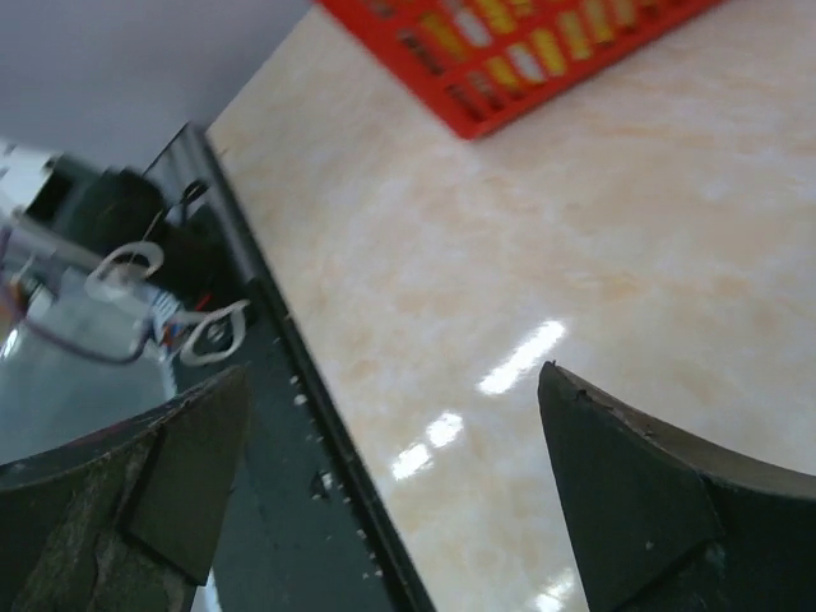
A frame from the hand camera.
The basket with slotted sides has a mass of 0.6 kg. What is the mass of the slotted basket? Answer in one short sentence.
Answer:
The basket has a mass of 0.6 kg.
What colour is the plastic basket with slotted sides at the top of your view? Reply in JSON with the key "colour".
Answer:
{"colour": "red"}
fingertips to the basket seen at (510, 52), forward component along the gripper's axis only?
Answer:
0.220 m.
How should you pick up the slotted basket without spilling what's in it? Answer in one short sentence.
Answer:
Grip it firmly by the rim and lift it slowly while keeping it level.
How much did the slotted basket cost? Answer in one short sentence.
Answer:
I can't tell what the basket cost from this photo.
